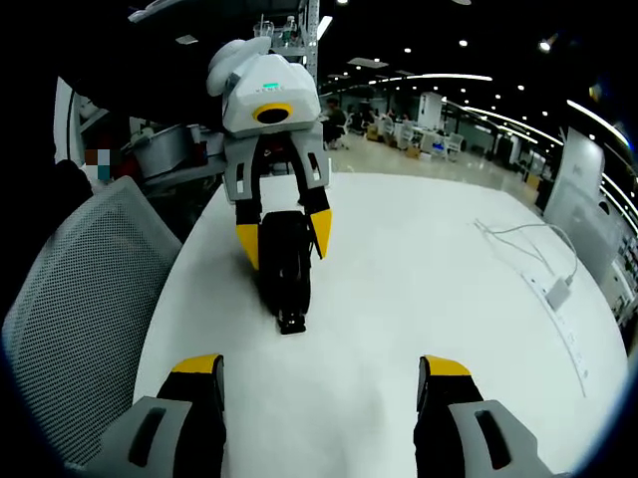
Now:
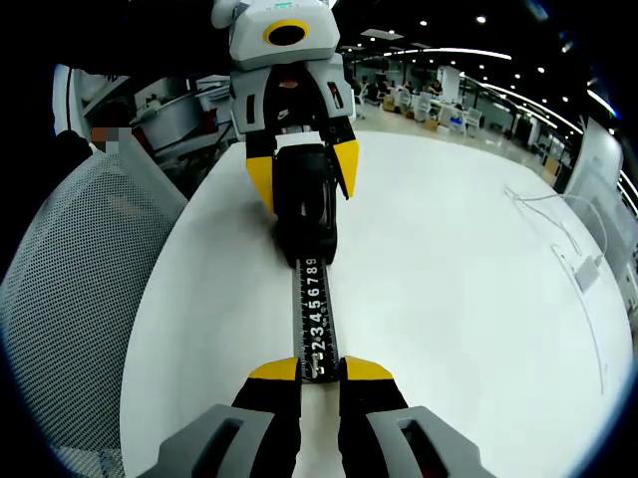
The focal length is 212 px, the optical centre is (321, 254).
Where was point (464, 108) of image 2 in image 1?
[445, 133]
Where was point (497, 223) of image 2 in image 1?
[466, 260]
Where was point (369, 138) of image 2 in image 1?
[349, 180]
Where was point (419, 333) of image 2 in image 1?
[382, 367]
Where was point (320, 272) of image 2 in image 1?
[298, 319]
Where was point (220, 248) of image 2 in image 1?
[214, 295]
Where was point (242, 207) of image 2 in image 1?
[232, 253]
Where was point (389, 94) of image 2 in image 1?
[373, 123]
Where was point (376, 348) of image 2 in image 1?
[345, 380]
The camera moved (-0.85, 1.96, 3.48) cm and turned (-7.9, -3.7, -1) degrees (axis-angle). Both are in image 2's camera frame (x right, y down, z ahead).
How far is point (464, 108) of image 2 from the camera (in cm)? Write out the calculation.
Match in image 1: (445, 133)
Lens distortion: too large to triangulate
Depth ≈ 291.7 cm
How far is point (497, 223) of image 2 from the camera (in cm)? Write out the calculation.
Match in image 1: (466, 260)
Lens distortion: too large to triangulate
Depth ≈ 21.0 cm
